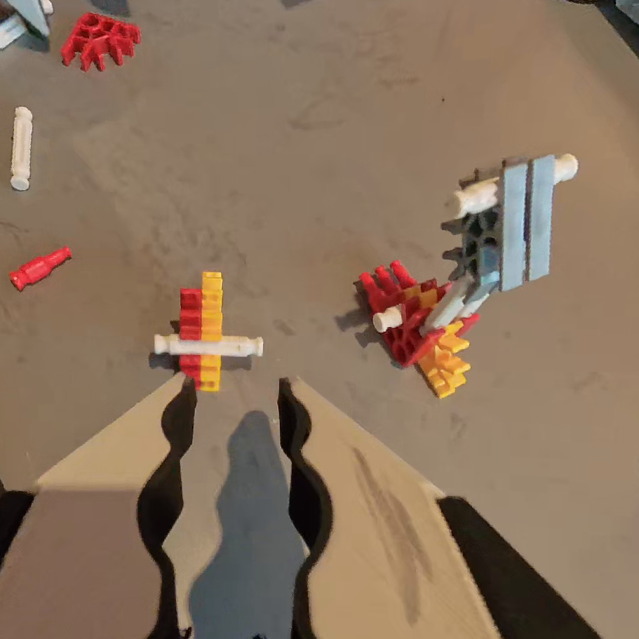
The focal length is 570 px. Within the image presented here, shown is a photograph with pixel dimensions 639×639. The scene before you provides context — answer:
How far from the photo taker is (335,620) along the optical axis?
67 mm

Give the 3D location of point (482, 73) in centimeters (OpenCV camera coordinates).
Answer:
(6.4, -9.6, 28.0)

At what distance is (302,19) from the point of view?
27.7 cm

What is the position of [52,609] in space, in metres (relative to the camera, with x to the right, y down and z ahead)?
(-0.035, 0.038, 0.063)

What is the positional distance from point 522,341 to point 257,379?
3.80 inches

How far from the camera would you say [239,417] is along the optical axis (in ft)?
0.585

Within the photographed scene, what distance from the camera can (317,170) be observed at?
0.777 ft

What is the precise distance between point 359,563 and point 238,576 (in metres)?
0.091

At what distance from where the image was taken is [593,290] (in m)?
0.233

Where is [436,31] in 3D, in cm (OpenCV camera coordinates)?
(4.6, -11.7, 28.9)

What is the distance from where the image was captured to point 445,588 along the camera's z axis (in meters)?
0.075

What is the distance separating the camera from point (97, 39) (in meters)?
0.239

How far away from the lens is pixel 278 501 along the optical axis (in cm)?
16.7

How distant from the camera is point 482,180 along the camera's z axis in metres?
0.151
